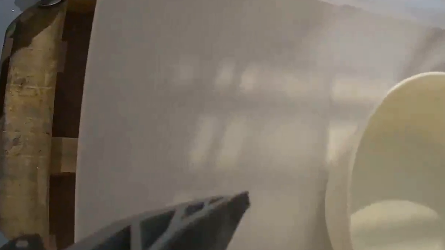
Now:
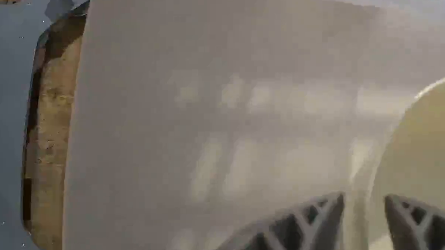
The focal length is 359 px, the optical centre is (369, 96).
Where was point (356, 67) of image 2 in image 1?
[332, 58]
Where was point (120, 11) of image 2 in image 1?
[125, 2]
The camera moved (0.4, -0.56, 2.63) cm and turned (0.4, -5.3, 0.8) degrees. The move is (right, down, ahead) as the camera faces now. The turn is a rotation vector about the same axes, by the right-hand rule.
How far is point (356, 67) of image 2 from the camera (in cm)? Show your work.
Match in image 1: (332, 58)
Lens distortion: small
With the camera's turn undone = (332, 58) rotated by (-0.4, 5.3, -0.8) degrees = (365, 61)
Parallax in x = 365 - 356 = 9 px, too small to triangulate
Depth: about 17.5 cm
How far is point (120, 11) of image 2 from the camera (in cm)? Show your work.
Match in image 1: (125, 2)
Lens distortion: too large to triangulate
Depth: about 13.3 cm
